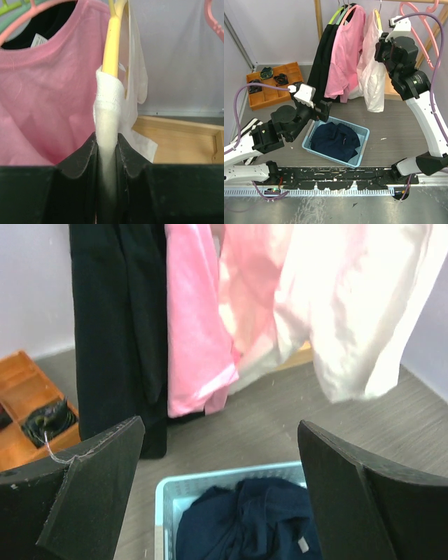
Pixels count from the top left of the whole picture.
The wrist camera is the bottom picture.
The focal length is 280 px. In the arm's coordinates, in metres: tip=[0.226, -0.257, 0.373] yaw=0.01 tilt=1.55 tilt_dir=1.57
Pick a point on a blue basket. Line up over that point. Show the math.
Blue basket: pixel (168, 489)
Where the gripper would land: (211, 535)
Gap right in the image ≈ -0.067 m
Gap up in the image ≈ 0.065 m
Image right, in the arm's axes = (cos(yaw), sin(yaw)) = (cos(0.01), sin(0.01)) = (1.000, 0.010)
Image up, in the arm's axes = (-sin(yaw), cos(yaw)) = (-0.010, 1.000)
Move = gap right × image right + gap up × image up = -0.067 × (1.000, 0.010) + 0.065 × (-0.010, 1.000) = (-0.068, 0.064) m
Target = tip + move = (0.226, -0.257) + (-0.068, 0.064) = (0.158, -0.193) m
Length of the move = √((-0.068)² + 0.064²) = 0.093 m
Lined up before the move (within 0.02 m)? 0.093 ≥ 0.02, so no
